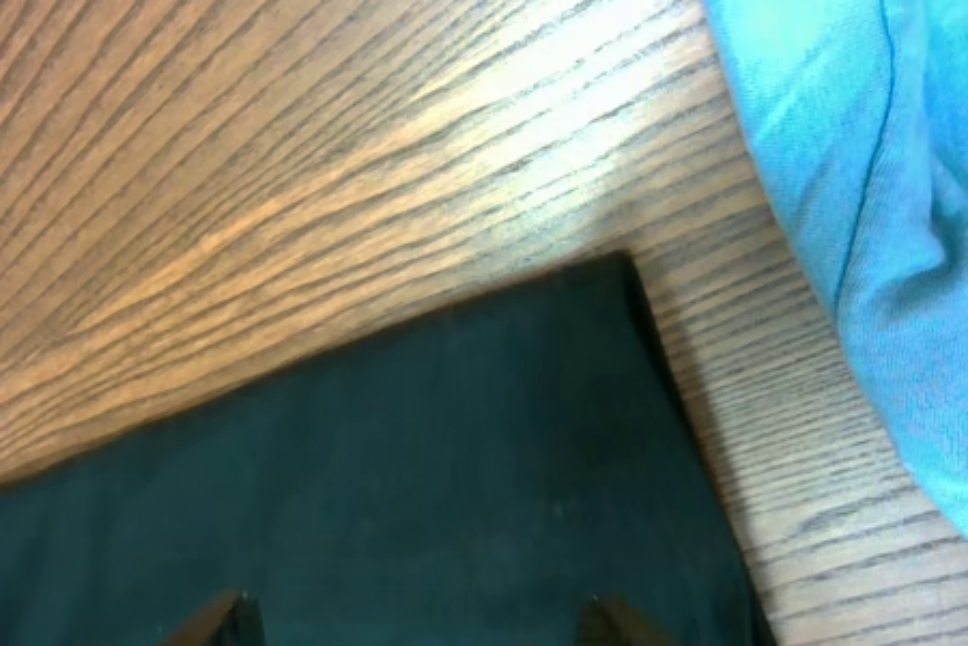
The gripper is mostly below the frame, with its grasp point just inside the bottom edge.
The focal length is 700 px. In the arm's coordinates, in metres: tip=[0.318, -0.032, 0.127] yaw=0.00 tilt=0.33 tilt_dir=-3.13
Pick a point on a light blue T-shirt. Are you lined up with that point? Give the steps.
Light blue T-shirt: at (921, 95)
Where the gripper would land: (561, 313)
Error right in the image ≈ 0.072 m
Error up in the image ≈ 0.064 m
Image right, in the arm's axes = (cos(yaw), sin(yaw)) = (cos(0.00), sin(0.00)) = (1.000, 0.000)
Image up, in the arm's axes = (-sin(yaw), cos(yaw)) = (0.000, 1.000)
Move = error right * image right + error up * image up = 0.072 * (1.000, 0.000) + 0.064 * (0.000, 1.000) = (0.072, 0.064) m
New position = tip + move = (0.318, -0.032) + (0.072, 0.064) = (0.390, 0.032) m
Length of the move = sqrt(0.072^2 + 0.064^2) = 0.096 m
Lined up (within 0.02 m)? 0.096 >= 0.02, so no
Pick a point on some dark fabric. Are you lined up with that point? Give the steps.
Dark fabric: at (448, 481)
Where the gripper would land: (561, 313)
Error right in the image ≈ -0.033 m
Error up in the image ≈ -0.065 m
Image right, in the arm's axes = (cos(yaw), sin(yaw)) = (cos(0.00), sin(0.00)) = (1.000, 0.000)
Image up, in the arm's axes = (-sin(yaw), cos(yaw)) = (0.000, 1.000)
Move = error right * image right + error up * image up = -0.033 * (1.000, 0.000) + (-0.065) * (0.000, 1.000) = (-0.033, -0.065) m
New position = tip + move = (0.318, -0.032) + (-0.033, -0.065) = (0.285, -0.097) m
Length of the move = sqrt((-0.033)^2 + (-0.065)^2) = 0.073 m
Lined up (within 0.02 m)? 0.073 >= 0.02, so no
